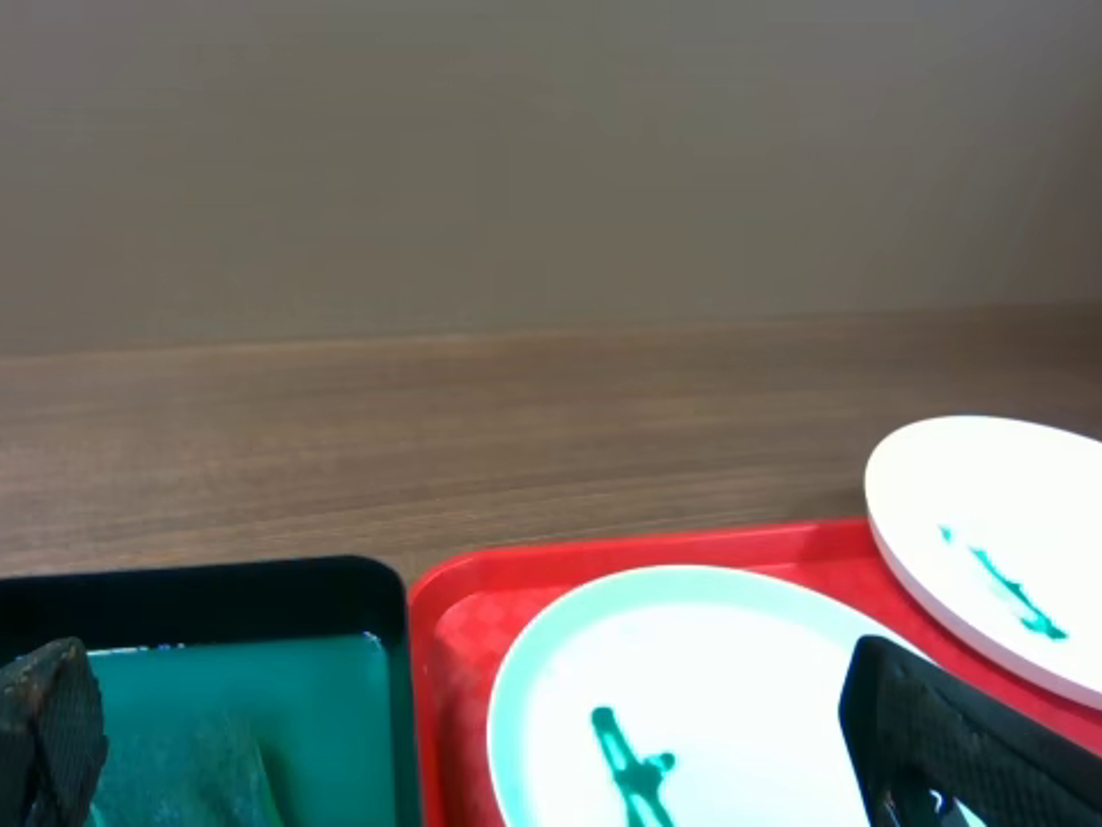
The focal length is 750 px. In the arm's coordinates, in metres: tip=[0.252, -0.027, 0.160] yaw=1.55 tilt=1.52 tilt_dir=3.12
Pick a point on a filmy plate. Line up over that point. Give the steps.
Filmy plate: pixel (669, 681)
Going straight down, the gripper lands: below the picture
Offset right in the picture ≈ 0.084 m
Offset up in the picture ≈ 0.148 m
Picture right, in the arm's axes = (cos(yaw), sin(yaw)) = (cos(1.55), sin(1.55)) = (0.021, 1.000)
Picture up, in the arm's axes = (-sin(yaw), cos(yaw)) = (-1.000, 0.021)
Move = offset right × picture right + offset up × picture up = 0.084 × (0.021, 1.000) + 0.148 × (-1.000, 0.021) = (-0.146, 0.087) m
New position = tip + move = (0.252, -0.027) + (-0.146, 0.087) = (0.106, 0.060) m
Distance to move = √((-0.146)² + 0.087²) = 0.170 m
Lined up before moving (within 0.02 m)? 0.170 ≥ 0.02, so no
